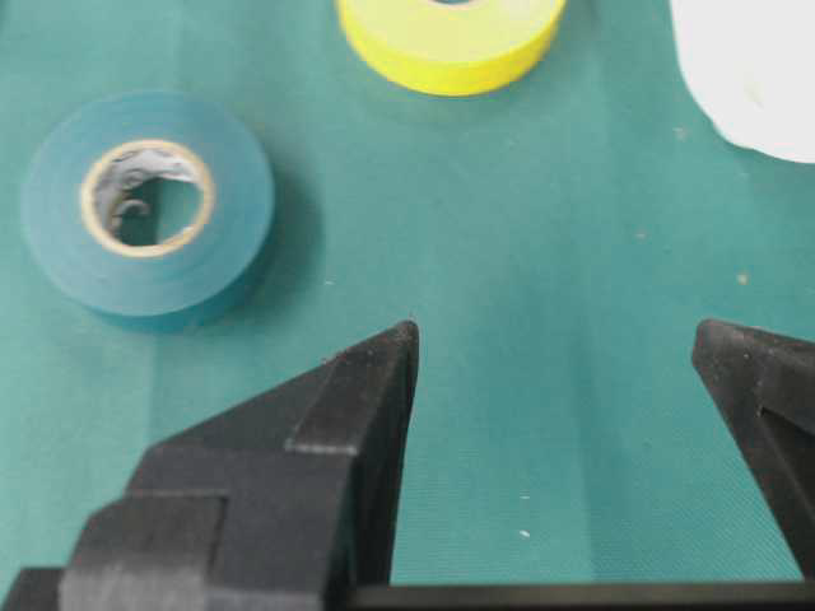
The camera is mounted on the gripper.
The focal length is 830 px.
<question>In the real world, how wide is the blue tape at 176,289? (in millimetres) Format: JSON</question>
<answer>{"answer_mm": 71}</answer>
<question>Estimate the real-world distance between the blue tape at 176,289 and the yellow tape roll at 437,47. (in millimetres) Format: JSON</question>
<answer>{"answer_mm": 108}</answer>
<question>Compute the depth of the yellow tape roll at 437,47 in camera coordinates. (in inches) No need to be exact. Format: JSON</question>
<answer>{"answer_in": 10}</answer>
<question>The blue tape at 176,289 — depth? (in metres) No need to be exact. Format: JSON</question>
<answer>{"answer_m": 0.23}</answer>
